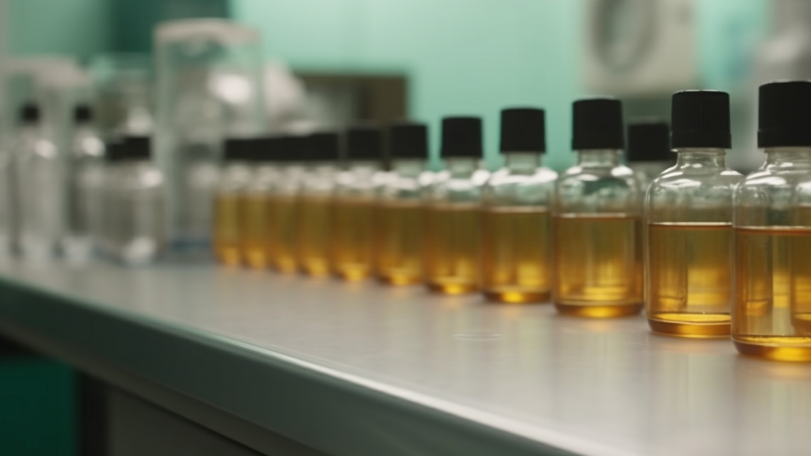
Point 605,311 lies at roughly 53.7 centimeters from the camera.
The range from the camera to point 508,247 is 58.0 centimeters.
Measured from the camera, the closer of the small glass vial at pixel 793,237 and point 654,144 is the small glass vial at pixel 793,237.
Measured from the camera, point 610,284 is 54.1 centimeters away.
